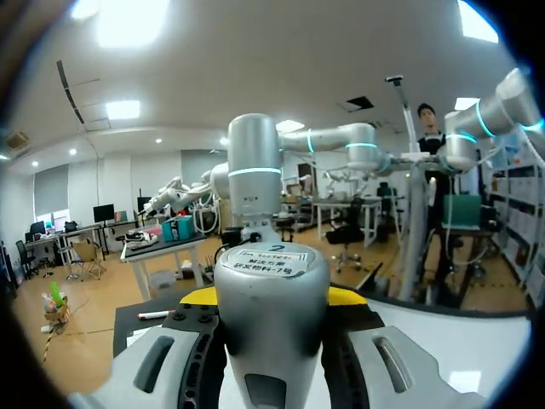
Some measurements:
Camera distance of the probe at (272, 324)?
Roughly 2.3 in
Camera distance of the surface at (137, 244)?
Roughly 42.3 in
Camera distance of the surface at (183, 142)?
Roughly 153.4 in
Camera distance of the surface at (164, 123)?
Roughly 109.6 in
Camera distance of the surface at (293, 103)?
Roughly 113.2 in
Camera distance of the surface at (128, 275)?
Roughly 80.1 in
